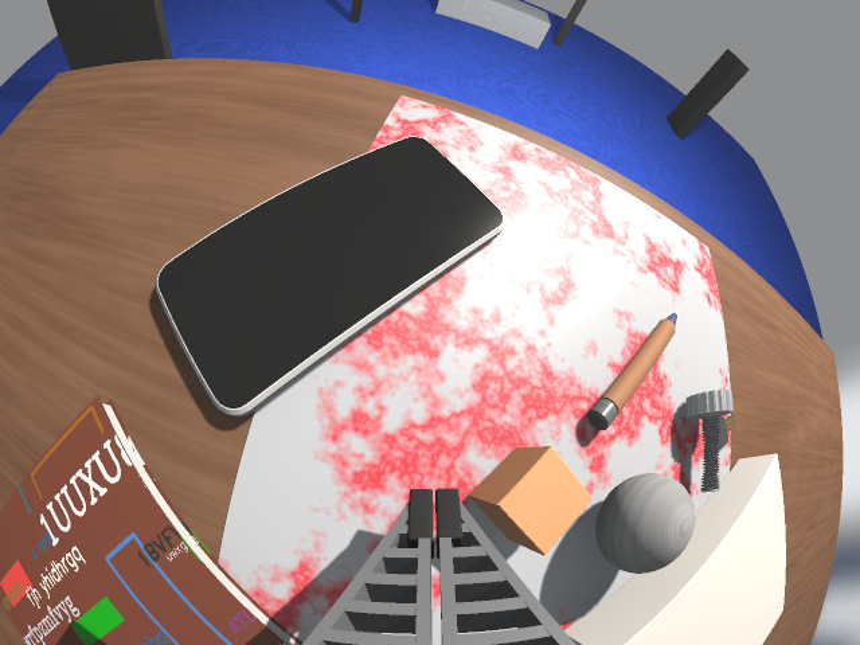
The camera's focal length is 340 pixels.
pointing at the phone: required horizontal and vertical move
In centimetres, please.
Answer:
Left: 4.2 centimeters, up: 6.0 centimeters
For alignment with the ball, would you move the gripper left or right?
Answer:
Right
Given the wrist camera frame, should the end effector be moved up or down to point directly at the ball?
Answer:
Down
Relative to the gripper, how far over to the left or right is the key? In centimetres, please.
Answer:
Right: 18.6 centimeters
Looking at this wrist-camera photo, should the end effector go up or down to be pointed right at point (x=450, y=382)?
Answer:
Up
Is the gripper going to be short of the marker even after moving 10 centimeters in the direction it points? True or false?
Answer:
False
How far left or right should I steer the arm to line up with the bolt? In centimetres, please.
Answer:
Right: 14.9 centimeters
Where is the marker left-right relative to the gripper fingers, and how far? In centimetres, please.
Answer:
Right: 9.2 centimeters
